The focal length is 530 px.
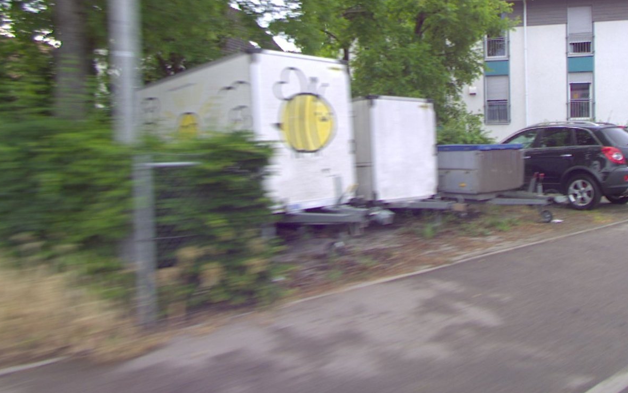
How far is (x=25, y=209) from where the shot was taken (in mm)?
4389

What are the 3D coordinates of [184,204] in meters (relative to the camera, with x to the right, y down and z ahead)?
(-0.99, 0.05, 4.29)

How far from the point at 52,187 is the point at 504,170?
7.07 meters

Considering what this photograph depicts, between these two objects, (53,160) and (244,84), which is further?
(244,84)

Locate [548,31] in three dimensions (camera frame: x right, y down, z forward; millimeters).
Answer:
(10515, -7086, 22161)

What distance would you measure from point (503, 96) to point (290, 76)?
19198 millimetres

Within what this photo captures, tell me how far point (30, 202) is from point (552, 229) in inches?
260

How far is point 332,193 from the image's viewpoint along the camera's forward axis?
6979mm

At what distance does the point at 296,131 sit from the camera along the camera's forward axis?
21.8ft

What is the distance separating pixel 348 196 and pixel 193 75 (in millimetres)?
2605

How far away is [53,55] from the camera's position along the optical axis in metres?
8.63

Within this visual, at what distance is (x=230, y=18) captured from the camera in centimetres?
1103

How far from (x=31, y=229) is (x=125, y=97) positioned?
4.16ft

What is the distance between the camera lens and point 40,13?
8975 millimetres

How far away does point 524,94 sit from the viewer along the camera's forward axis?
75.1 feet

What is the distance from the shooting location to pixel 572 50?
22.1 meters

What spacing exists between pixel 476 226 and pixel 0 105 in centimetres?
628

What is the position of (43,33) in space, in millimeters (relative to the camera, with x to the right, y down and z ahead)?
(-4371, -2574, 9054)

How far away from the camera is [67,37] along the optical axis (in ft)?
28.1

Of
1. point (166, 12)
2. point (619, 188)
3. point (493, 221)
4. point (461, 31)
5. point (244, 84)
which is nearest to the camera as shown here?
point (244, 84)

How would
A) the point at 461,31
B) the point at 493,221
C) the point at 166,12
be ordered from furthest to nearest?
the point at 461,31, the point at 166,12, the point at 493,221

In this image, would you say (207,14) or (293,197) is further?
(207,14)

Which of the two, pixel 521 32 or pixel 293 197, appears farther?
pixel 521 32
